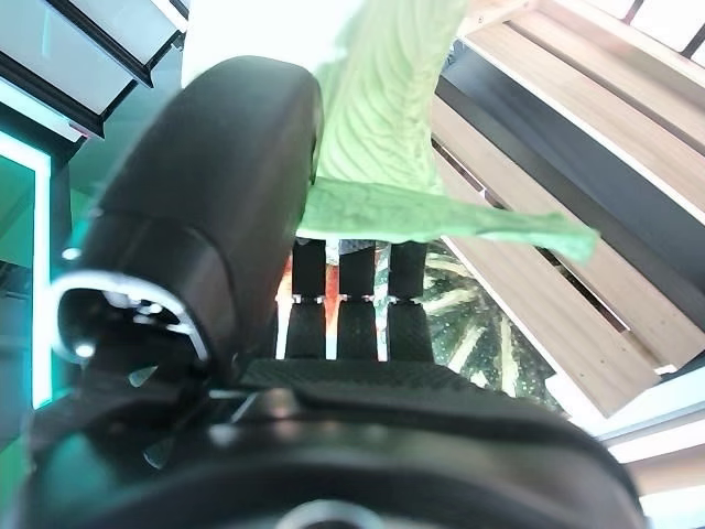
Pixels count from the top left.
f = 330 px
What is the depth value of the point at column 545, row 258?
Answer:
about 0.290 meters
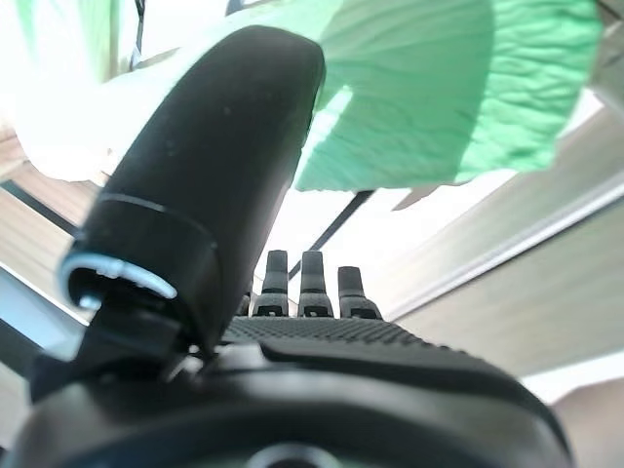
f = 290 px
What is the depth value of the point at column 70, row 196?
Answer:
about 0.327 meters
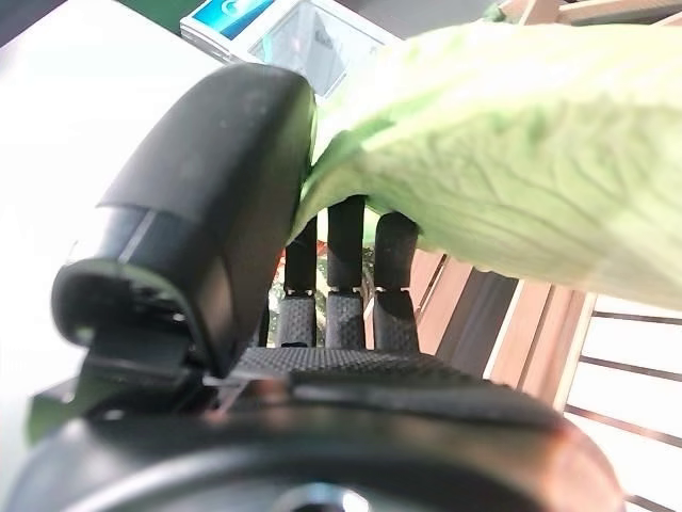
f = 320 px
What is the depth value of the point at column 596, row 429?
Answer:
about 0.388 meters
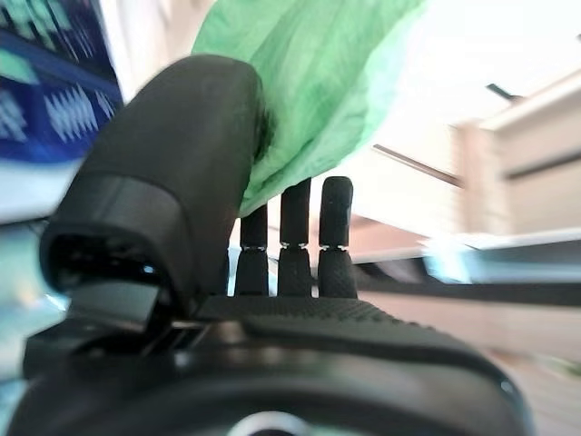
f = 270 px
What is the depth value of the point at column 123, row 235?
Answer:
about 0.048 meters
